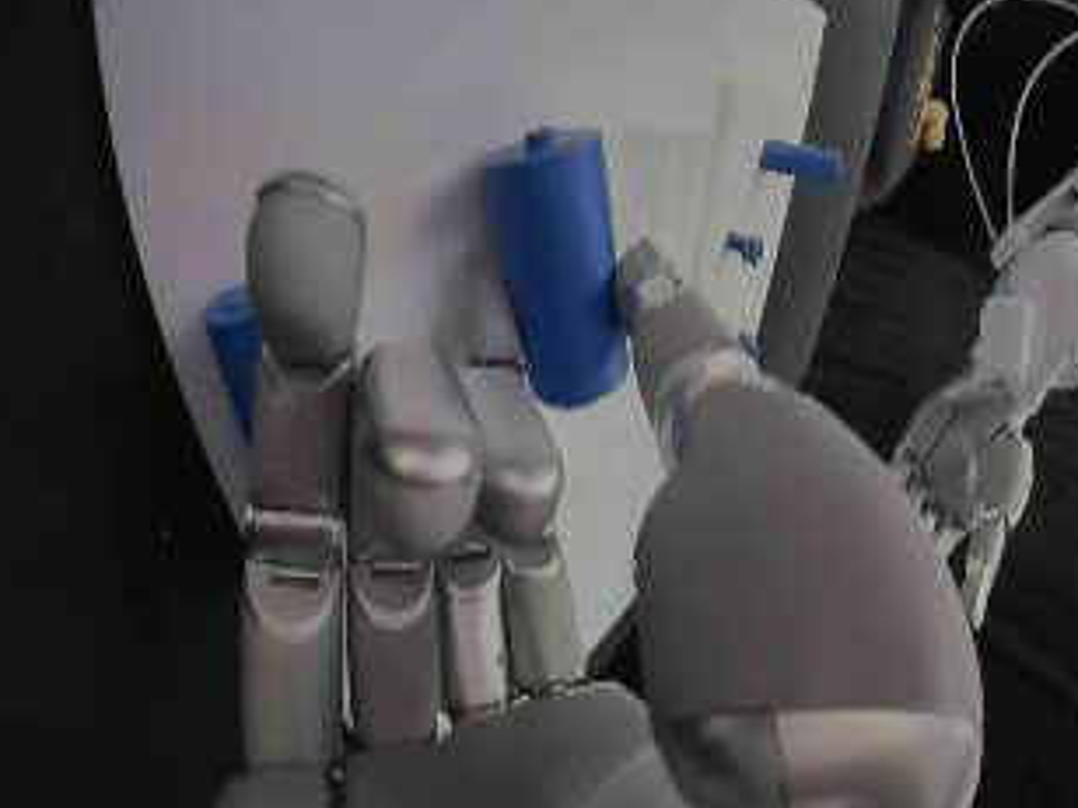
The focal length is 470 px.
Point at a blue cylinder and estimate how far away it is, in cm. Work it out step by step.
Pixel: (568, 264)
Edge pixels: (499, 274), (614, 262)
Size in the image = sqrt((614 - 499)^2 + (274 - 262)^2) = 116 px
Real size: about 3.2 cm
Distance from the camera = focal length * real size / size in the image = 470 * 3.2 / 116 = 13.0 cm
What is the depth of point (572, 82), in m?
0.136
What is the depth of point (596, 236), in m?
0.122
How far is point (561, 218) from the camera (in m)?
0.116
